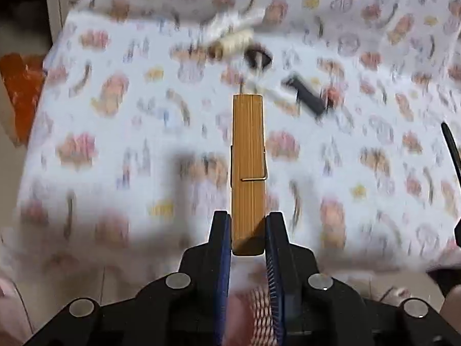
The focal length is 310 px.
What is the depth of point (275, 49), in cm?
35.0
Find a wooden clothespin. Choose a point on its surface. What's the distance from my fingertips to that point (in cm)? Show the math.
Where the fingertips would meet: at (243, 221), depth: about 13.1 cm
Wooden clothespin: at (249, 173), depth: about 12.8 cm
Forward = object depth - fingertip depth = 12.8 - 13.1 = -0.3 cm
Right of the fingertips: about 0.3 cm
Down from the fingertips: about -2.1 cm
Distance = sqrt(forward^2 + right^2 + down^2) = sqrt((-0.3)^2 + 0.3^2 + (-2.1)^2) = 2.1 cm
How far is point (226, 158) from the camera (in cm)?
24.7
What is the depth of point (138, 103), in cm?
25.3
